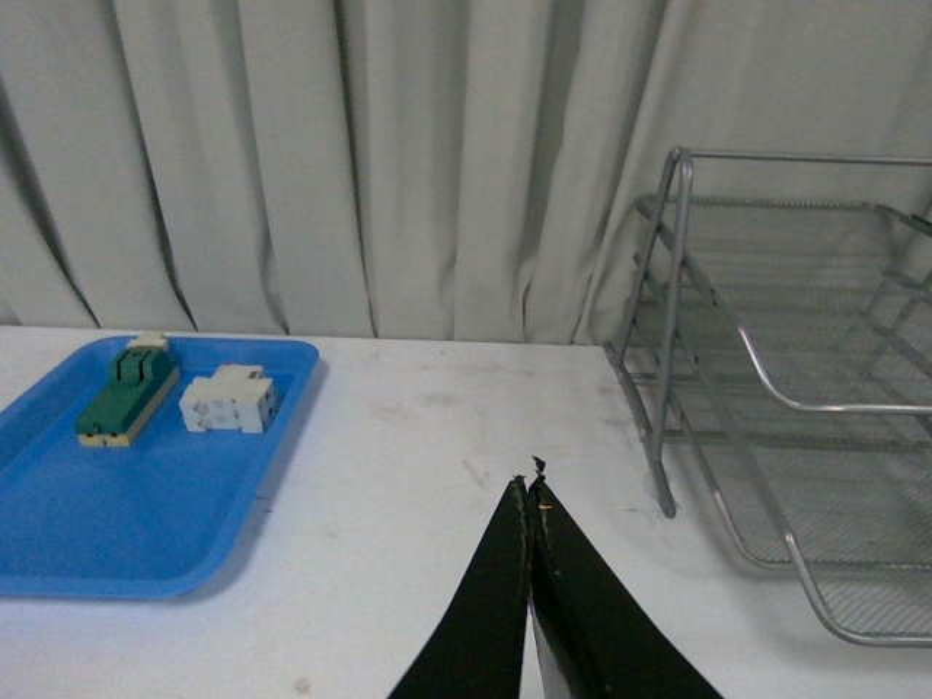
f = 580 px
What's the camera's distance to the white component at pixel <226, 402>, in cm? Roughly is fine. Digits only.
54
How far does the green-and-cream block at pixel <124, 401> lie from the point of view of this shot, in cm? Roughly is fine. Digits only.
55
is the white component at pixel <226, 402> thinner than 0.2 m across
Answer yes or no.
Yes
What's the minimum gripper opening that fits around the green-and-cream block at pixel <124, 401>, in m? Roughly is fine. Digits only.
0.06
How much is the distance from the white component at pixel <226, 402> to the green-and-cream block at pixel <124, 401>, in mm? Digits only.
102
